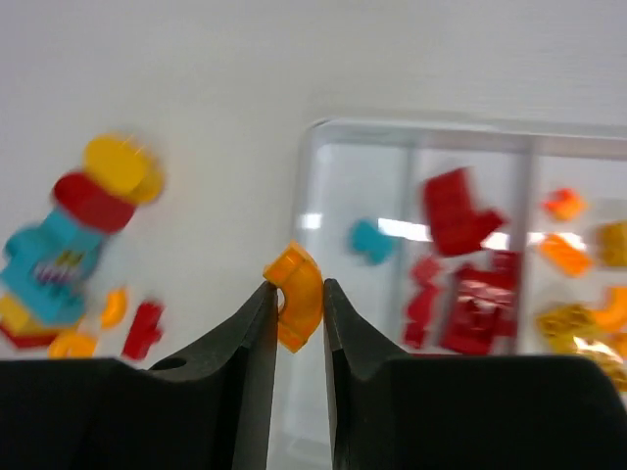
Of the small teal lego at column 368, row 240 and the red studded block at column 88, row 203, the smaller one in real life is the small teal lego.
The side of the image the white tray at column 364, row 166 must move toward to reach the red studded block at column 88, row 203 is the left.
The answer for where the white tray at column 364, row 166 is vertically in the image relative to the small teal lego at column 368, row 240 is up.
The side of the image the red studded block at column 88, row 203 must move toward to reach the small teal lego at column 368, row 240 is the right.
